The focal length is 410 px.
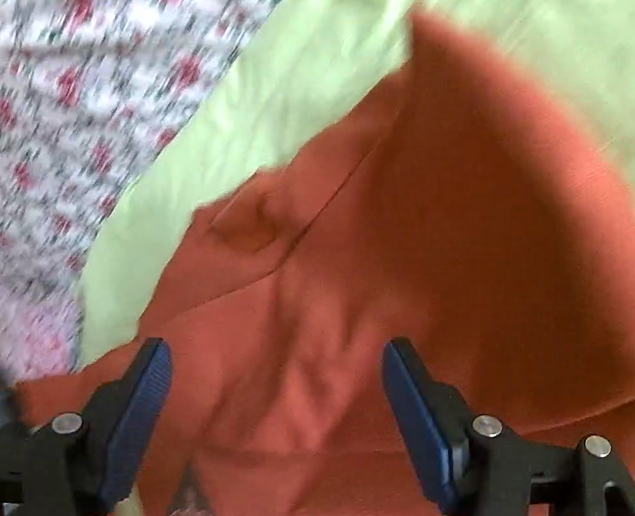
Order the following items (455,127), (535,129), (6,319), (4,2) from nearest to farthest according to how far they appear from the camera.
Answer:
1. (535,129)
2. (455,127)
3. (4,2)
4. (6,319)

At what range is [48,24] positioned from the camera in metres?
0.310

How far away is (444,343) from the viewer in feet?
0.642

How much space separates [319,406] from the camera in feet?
0.849

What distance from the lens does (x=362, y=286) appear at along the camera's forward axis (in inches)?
10.10

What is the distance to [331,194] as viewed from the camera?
0.922 ft

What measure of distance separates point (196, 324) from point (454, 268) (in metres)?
0.270

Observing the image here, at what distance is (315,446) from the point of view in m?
0.250

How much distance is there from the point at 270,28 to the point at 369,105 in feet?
0.607

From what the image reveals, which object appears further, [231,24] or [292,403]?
[231,24]

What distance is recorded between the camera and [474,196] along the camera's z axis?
0.191 metres

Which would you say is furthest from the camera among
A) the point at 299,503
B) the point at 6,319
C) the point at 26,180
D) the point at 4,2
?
the point at 6,319

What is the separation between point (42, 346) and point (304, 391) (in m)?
0.599

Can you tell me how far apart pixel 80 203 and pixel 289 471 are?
1.655 ft

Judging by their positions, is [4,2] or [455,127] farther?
[4,2]

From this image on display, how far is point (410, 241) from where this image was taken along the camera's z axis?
0.226m

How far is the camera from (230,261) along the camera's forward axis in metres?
0.376

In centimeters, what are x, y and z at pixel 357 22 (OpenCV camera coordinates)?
(3.8, -19.8, 30.4)

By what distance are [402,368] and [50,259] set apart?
28.96 inches

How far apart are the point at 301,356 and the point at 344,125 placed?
16.6 centimetres

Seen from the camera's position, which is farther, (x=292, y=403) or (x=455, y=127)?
(x=292, y=403)

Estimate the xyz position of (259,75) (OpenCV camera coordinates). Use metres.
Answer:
(-0.057, -0.187, 0.386)

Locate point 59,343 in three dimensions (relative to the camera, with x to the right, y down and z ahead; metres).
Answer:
(-0.464, 0.163, 0.626)
